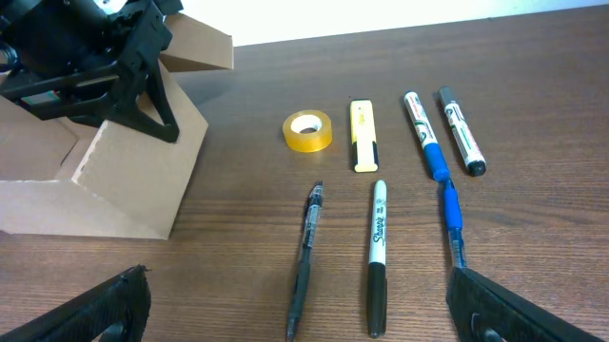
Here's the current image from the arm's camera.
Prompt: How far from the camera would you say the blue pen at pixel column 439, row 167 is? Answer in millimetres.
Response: 283

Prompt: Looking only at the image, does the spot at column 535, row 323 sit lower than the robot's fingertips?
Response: yes

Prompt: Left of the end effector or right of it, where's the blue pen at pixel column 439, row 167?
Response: right

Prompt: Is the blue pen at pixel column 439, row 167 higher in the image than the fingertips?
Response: yes

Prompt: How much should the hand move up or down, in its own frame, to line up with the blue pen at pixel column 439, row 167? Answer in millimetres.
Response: down 44

